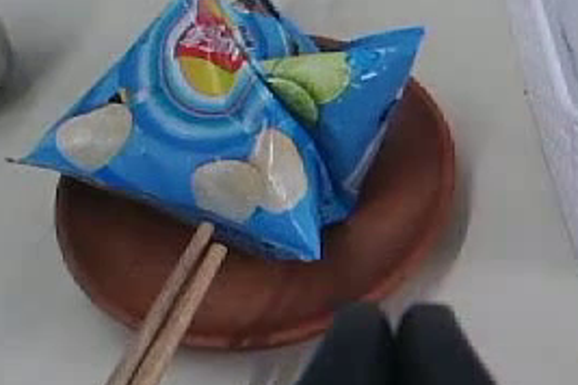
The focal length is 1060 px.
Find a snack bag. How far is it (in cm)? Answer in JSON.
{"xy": [211, 124], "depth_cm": 36.2}
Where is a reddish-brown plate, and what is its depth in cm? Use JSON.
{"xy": [120, 243], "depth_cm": 39.2}
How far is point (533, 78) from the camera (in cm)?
38.7
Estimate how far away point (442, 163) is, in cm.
39.3
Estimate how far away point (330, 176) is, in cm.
37.6
